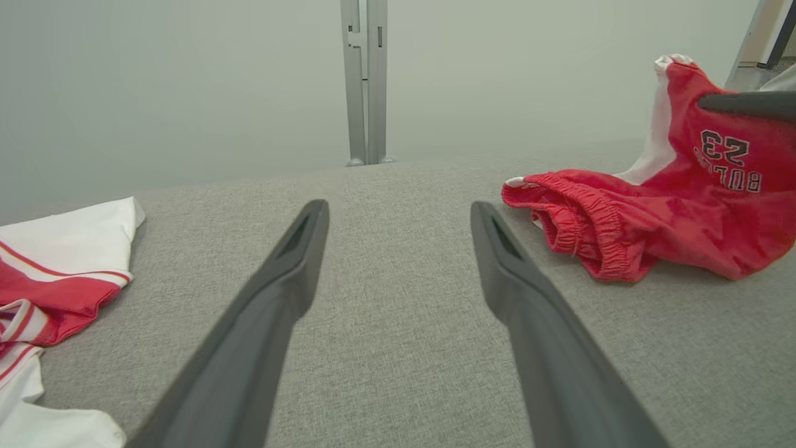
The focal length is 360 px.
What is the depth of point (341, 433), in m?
0.18
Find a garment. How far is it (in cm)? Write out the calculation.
Position in the image: (705, 206)
Edge pixels: (584, 266), (766, 120)
Apparent size = √((766 − 584)² + (266 − 120)²) = 233 px
Real size ≈ 17.3 cm
Distance from the camera = focal length × real size ÷ apparent size = 360 × 17.3 ÷ 233 = 26.7 cm
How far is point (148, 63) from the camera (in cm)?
59.3
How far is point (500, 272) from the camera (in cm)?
8.3
